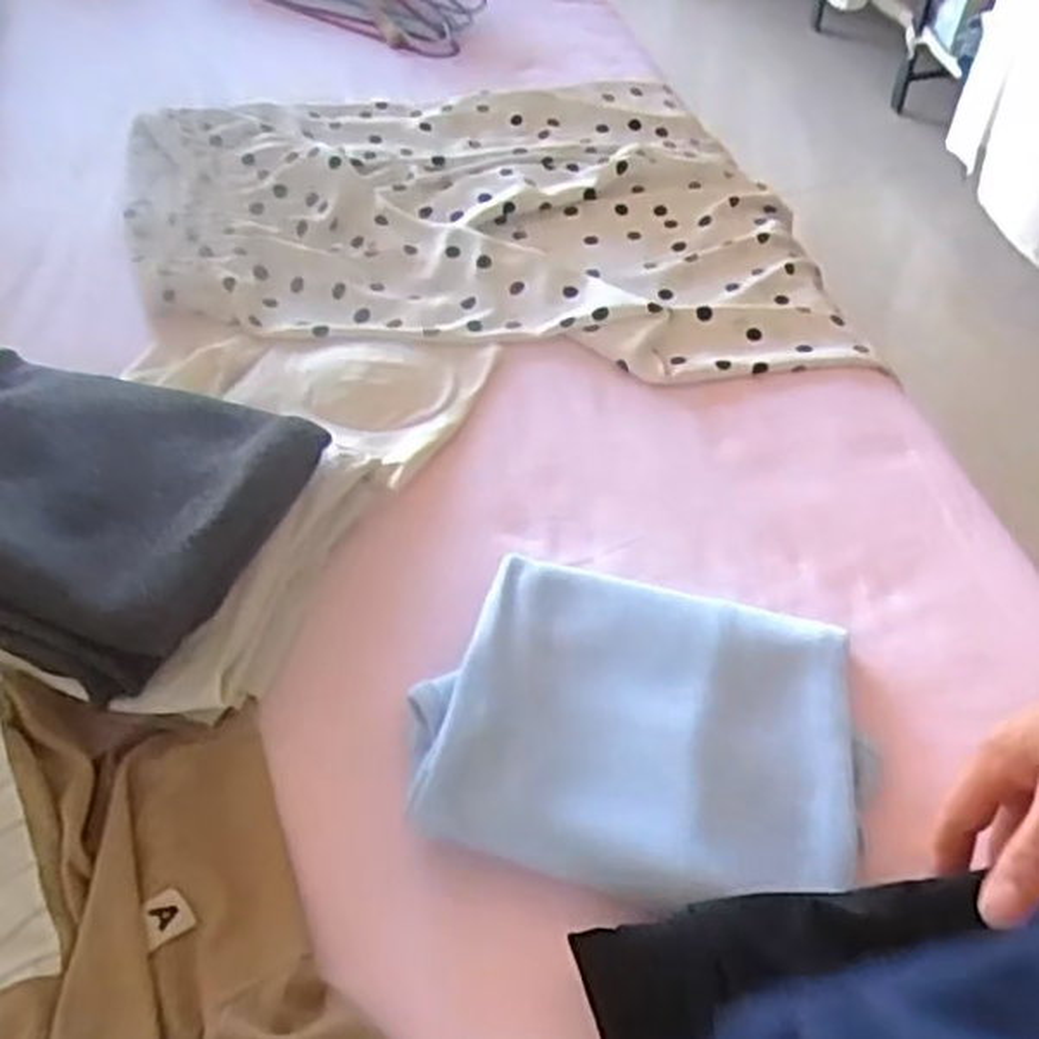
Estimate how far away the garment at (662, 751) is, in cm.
49.3
